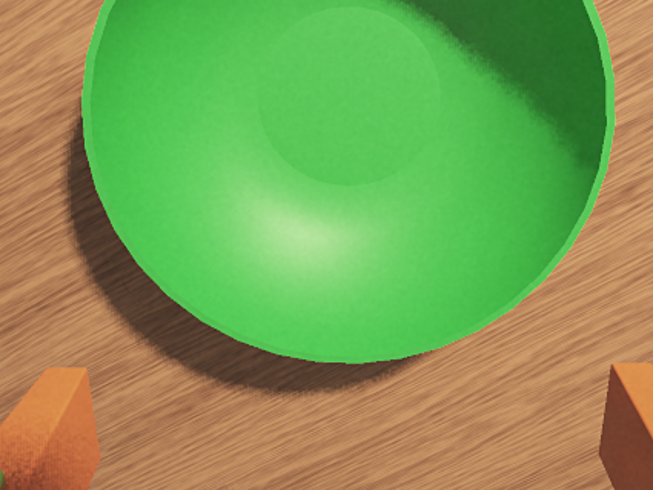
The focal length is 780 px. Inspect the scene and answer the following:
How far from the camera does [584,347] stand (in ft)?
1.235

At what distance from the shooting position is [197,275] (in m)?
0.315

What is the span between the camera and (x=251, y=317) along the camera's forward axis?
318 mm

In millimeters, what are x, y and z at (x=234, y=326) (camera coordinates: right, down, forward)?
(-36, 32, 311)

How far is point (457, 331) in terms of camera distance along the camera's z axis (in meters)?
0.309

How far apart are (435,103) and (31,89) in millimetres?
169

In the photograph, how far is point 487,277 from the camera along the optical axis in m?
0.316

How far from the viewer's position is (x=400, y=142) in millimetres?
331

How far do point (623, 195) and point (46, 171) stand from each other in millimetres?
254

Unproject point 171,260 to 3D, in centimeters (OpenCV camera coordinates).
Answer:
(-6.1, 0.6, 30.9)

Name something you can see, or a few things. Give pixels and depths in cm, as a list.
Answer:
- bowl (348, 105): 32.5 cm

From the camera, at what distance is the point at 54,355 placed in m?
0.383

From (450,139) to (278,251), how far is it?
8.8cm

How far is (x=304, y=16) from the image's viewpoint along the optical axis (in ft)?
1.017
